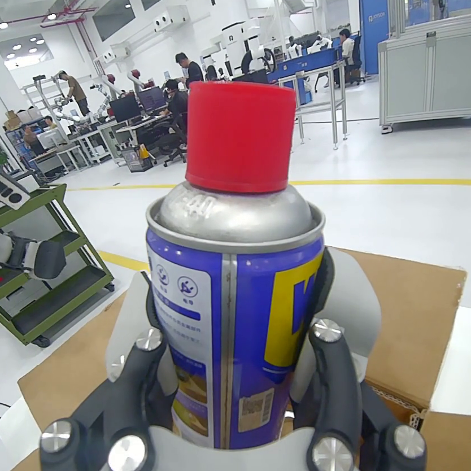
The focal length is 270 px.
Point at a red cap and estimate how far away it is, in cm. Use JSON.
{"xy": [240, 138], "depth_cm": 7.3}
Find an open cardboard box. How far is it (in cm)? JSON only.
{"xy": [398, 301], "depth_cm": 24.4}
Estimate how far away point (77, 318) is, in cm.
167.4
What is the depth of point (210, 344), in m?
0.09
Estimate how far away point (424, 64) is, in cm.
226.4
